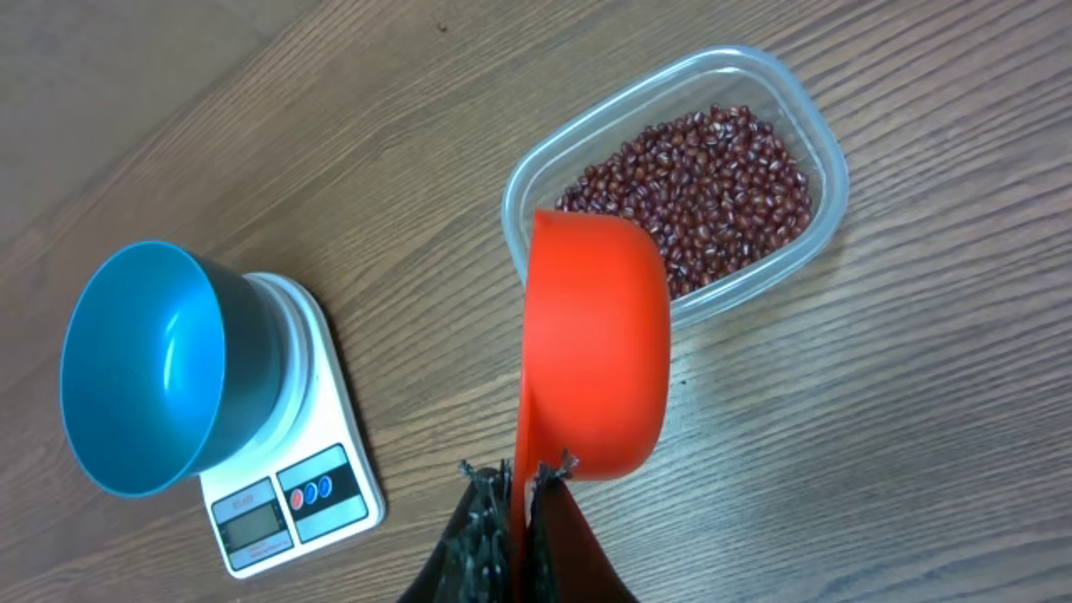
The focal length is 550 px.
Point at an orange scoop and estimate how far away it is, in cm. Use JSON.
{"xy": [612, 426], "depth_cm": 9.9}
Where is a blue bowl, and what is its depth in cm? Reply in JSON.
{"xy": [173, 359], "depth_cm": 42.5}
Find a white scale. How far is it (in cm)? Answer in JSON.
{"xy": [292, 494], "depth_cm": 39.7}
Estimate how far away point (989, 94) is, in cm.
27.8
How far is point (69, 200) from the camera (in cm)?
59.2
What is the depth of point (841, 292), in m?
0.293
